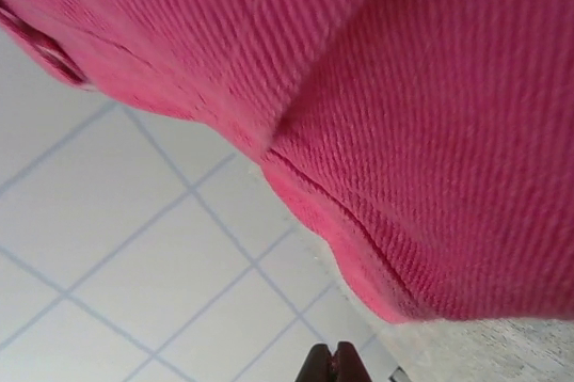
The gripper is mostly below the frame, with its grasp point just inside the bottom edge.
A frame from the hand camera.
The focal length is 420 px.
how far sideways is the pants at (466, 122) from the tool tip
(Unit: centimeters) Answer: 1.4 cm right
